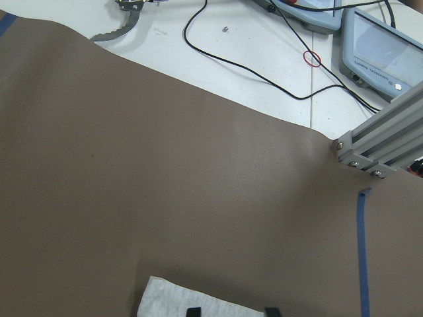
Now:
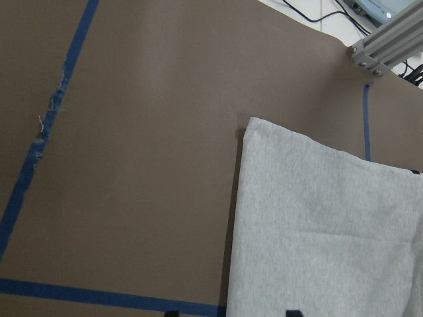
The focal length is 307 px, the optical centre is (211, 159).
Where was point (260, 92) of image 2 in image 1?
[185, 222]
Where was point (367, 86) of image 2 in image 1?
[362, 194]
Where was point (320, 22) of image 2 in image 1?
[311, 99]
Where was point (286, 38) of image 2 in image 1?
[238, 135]
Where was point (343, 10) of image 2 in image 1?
[340, 83]
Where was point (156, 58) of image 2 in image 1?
[12, 183]
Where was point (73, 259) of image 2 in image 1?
out of view
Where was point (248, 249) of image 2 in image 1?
out of view
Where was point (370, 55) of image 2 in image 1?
[362, 154]
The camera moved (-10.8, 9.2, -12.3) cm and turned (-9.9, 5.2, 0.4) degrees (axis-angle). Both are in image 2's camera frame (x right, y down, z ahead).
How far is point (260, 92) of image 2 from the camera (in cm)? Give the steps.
Same point in image 1: (185, 222)
Lens distortion: small
Corrected for the turn = (185, 222) rotated by (9.9, -5.2, -0.4) degrees = (158, 169)
Disparity in x = 158 − 260 = -102 px
Pixels from centre = 158 − 211 = -53 px
Depth = (focal length × move right − pixels from centre × move ahead) / disparity = (307 × (-10.8) − (-53) × (-12.3)) / (-102) = (-3315.6 − 651.9) / (-102) = -3967.5 / (-102) = 38.9 cm
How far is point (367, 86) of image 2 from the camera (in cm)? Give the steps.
Same point in image 1: (362, 194)
Lens distortion: small
Corrected for the turn = (362, 194) rotated by (9.9, -5.2, -0.4) degrees = (328, 140)
Disparity in y = 140 − 86 = 54 px
Pixels from centre = 140 − 159 = -19 px
Depth = (focal length × move down − pixels from centre × move ahead) / disparity = (307 × 9.2 − (-19) × (-12.3)) / 54 = (2824.4 − 233.7) / 54 = 2590.7 / 54 = 48.0 cm
